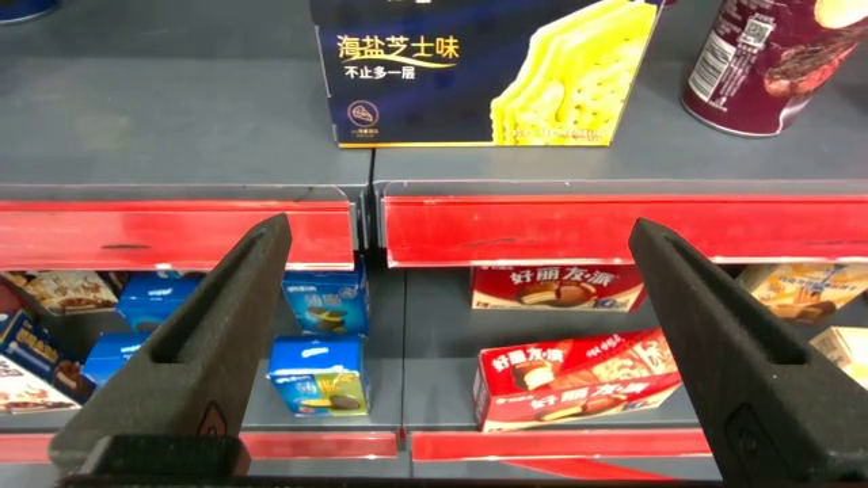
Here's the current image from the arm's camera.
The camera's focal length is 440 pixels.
If the centre marker had to be moved to sit on the red box at (604,289), should the marker go right or left?
(A) left
(B) right
-> B
If you faced the camera, which of your ears, right or left, would be nearer to the red box at (604,289)?
(A) left
(B) right
-> A
If a grasp were aimed at the exact centre of this view, on which side of the gripper would the maroon can at (779,45) be, right or left?
(A) right
(B) left
-> A
